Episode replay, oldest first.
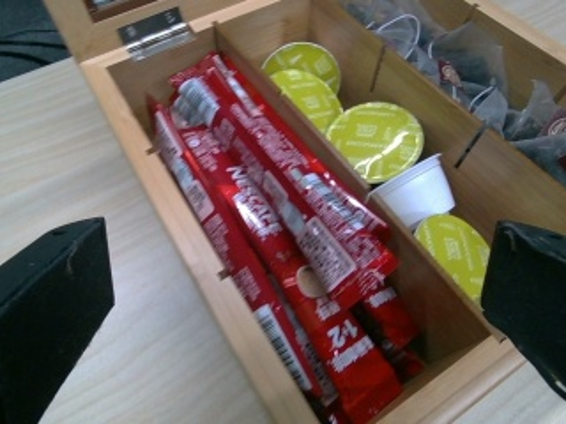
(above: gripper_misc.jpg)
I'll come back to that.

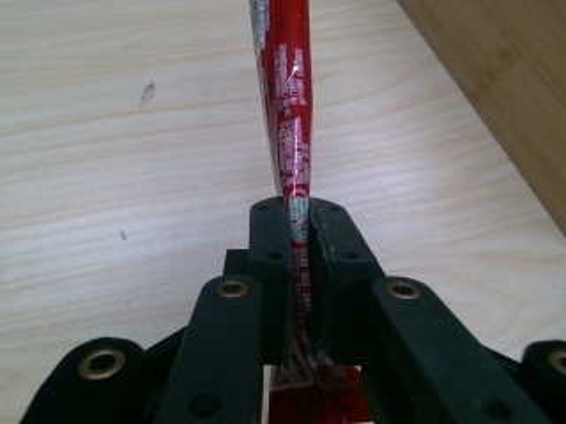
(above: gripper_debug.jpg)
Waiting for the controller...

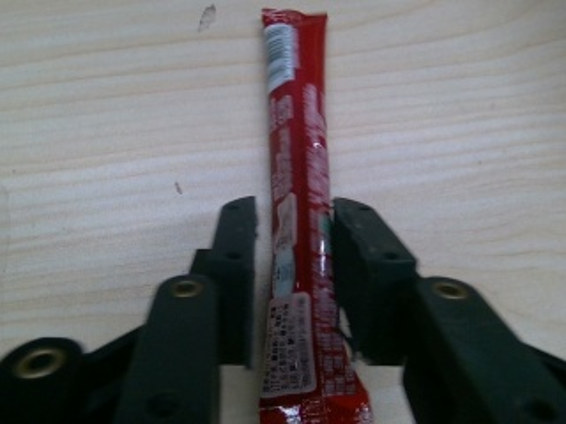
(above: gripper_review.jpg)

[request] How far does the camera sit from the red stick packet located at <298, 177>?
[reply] 4.2 inches
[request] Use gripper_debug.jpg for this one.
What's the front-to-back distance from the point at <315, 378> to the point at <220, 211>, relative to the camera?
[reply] 3.5 inches
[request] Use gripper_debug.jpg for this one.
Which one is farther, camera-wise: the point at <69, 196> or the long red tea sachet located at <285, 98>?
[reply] The point at <69, 196>
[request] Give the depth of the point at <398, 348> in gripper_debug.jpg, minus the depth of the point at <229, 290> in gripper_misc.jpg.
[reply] -3.2 inches
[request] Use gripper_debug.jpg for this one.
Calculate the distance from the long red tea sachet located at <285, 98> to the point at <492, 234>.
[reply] 5.0 inches
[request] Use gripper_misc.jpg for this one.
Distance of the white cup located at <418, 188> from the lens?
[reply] 7.5 inches
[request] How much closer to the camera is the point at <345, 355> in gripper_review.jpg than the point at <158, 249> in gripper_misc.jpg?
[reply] 5.5 inches
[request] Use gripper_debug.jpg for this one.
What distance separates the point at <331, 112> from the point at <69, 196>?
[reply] 5.2 inches
